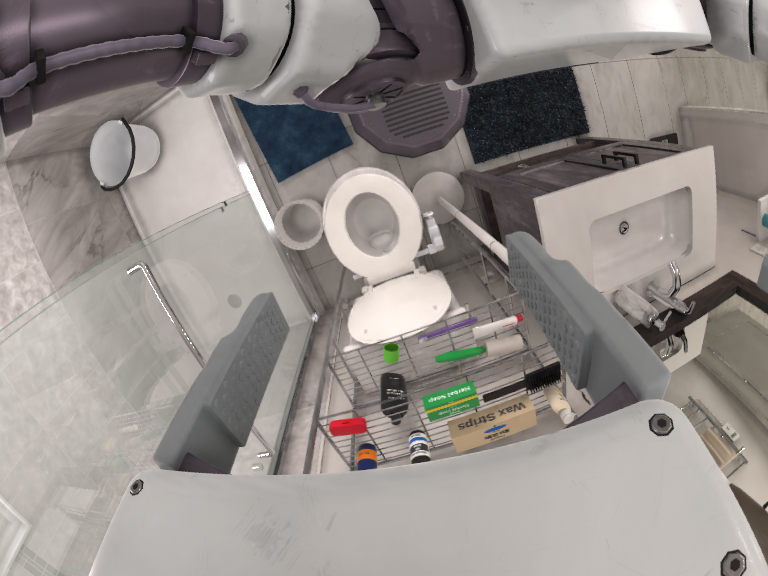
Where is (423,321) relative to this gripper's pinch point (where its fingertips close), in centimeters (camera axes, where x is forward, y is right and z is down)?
(84.4, 11.4, 10.0)

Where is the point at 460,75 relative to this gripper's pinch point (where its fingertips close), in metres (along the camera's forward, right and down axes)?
(0.104, 0.064, -0.185)

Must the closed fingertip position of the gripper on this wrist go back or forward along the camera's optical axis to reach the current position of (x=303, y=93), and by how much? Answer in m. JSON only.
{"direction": "forward", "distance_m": 0.038}

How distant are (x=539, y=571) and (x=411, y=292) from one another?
1.152 m

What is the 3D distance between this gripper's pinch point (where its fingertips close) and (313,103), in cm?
13.8

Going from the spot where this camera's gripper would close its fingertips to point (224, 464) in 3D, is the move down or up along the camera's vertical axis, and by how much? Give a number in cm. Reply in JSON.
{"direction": "down", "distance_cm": 5.7}

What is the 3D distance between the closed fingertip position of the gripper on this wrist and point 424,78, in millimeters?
186

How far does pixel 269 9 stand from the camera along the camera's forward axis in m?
0.125

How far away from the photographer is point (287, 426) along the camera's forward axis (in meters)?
1.067

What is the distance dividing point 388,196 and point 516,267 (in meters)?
1.126

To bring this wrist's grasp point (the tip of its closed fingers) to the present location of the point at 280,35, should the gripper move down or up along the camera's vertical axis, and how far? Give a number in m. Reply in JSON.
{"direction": "up", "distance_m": 0.134}

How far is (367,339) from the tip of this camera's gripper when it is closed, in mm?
882

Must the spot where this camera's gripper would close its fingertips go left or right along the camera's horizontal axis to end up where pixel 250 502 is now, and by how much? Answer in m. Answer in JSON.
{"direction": "left", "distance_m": 0.024}

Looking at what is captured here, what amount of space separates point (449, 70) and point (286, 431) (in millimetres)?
1119

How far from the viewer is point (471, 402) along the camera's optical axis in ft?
2.200

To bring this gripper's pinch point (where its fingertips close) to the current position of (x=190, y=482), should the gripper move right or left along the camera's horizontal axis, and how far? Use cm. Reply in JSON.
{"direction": "left", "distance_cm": 3.9}

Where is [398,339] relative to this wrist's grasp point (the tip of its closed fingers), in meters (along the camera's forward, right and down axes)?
(0.816, 0.039, 0.149)

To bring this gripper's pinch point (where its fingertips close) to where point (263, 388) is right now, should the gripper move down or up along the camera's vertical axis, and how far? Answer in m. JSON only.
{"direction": "down", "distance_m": 0.040}

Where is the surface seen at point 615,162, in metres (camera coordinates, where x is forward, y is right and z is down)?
(0.897, 0.779, -0.423)

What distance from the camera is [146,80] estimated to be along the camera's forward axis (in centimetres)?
11.7
